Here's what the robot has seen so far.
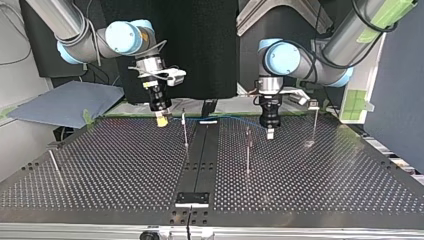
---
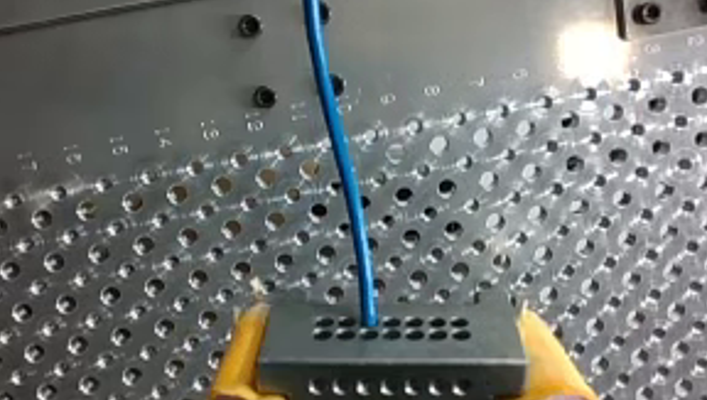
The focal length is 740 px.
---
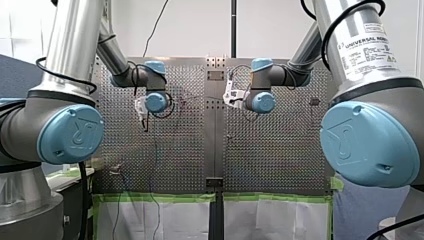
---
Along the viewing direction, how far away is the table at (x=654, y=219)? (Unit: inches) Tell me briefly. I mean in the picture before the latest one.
I'd estimate 13.5 inches.

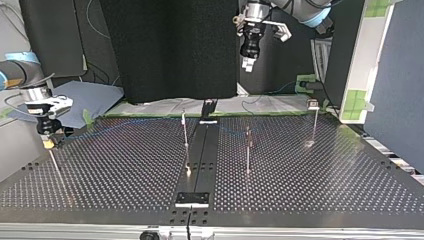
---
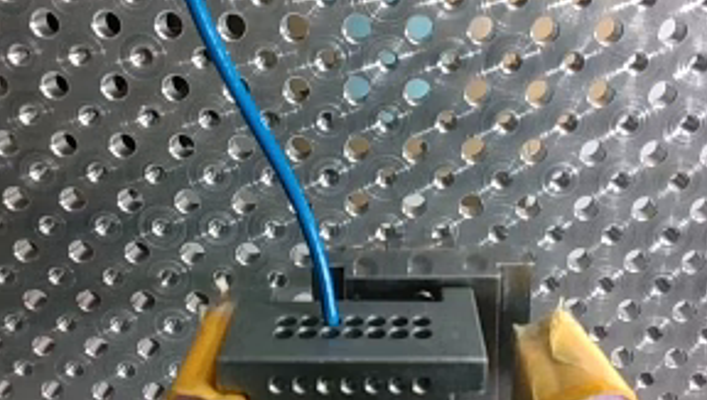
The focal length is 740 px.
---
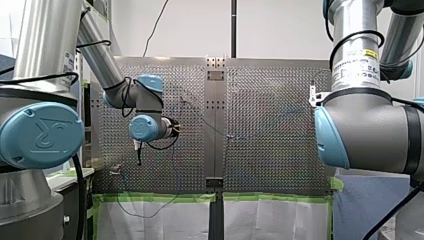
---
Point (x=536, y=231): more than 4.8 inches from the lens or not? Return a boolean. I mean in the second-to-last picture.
true

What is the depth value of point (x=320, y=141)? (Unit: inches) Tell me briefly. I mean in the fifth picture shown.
10.0 inches from the camera.

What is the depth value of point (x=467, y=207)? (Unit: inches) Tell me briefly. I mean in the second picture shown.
Its depth is about 13.5 inches.

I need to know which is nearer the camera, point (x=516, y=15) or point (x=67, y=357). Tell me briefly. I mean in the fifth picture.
Closer: point (x=516, y=15)

